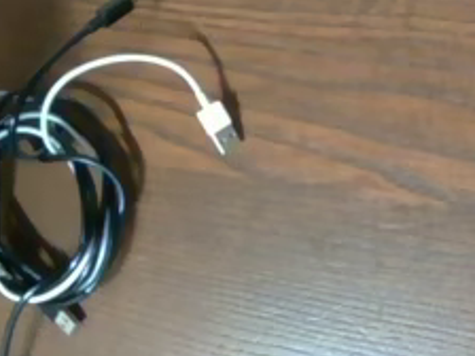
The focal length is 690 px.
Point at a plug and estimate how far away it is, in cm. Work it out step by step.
Position in the image: (215, 119)
Opposite edges: (208, 105), (232, 152)
Apparent size = √((232 − 208)² + (152 − 105)²) = 53 px
Real size ≈ 2.8 cm
Depth = focal length × real size / apparent size = 690 × 2.8 / 53 = 36.5 cm
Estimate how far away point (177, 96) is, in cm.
38.5
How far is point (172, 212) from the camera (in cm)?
37.9
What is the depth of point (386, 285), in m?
0.329
